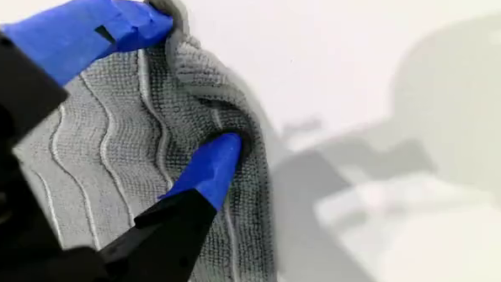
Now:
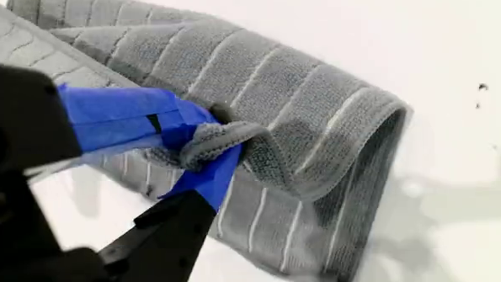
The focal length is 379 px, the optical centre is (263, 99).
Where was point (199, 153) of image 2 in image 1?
moved
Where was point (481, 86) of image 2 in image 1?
out of view
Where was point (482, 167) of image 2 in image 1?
out of view
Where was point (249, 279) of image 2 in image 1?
out of view
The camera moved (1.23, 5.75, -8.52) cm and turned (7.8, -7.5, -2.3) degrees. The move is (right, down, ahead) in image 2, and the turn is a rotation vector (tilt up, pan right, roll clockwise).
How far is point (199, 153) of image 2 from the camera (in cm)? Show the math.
Match in image 1: it moved, so can't triangulate
Estimated depth: about 11.3 cm
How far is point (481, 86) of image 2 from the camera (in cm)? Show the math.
Match in image 1: out of view, so can't triangulate
Estimated depth: about 17.3 cm
